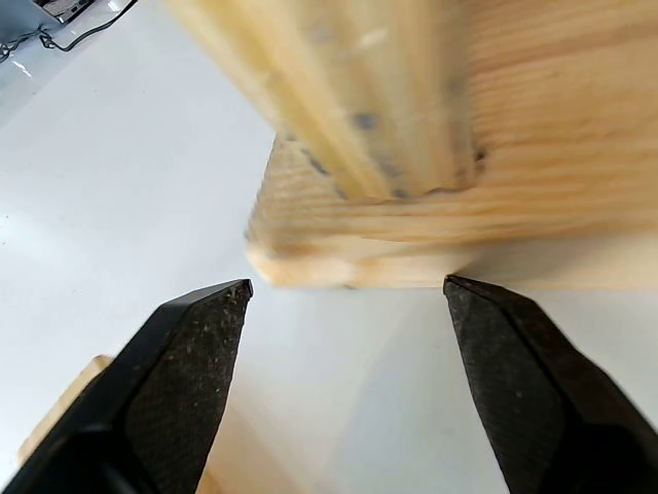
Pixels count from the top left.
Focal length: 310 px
> distance from camera to point (482,246)? Measure in cm. Roughly is fine.
8
> Camera-to-point (340,260) range? Measure in cm. Roughly is fine.
11
> Please verify whether the lens is less than 20 cm from point (503,274). True or false?
True
> What is the distance between point (239,332) and point (503,274), measured point to point? Measure in cm. Roughly is fine.
8
> distance camera point (239,332)
Measure in cm. Roughly is fine.
9
> hey which is further back, point (317,422) or point (477,342)
point (317,422)
